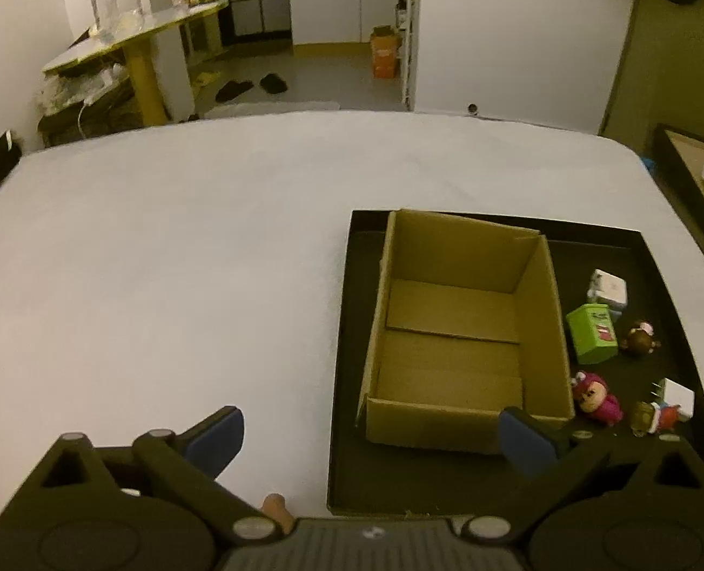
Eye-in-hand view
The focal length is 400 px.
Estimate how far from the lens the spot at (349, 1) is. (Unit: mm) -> around 2136mm
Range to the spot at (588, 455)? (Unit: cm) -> around 7.4cm
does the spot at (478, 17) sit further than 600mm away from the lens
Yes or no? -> yes
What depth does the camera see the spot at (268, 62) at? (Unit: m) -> around 2.346m
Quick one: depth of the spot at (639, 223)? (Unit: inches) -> around 20.3in
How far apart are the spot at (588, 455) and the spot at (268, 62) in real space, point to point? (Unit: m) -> around 2.804m
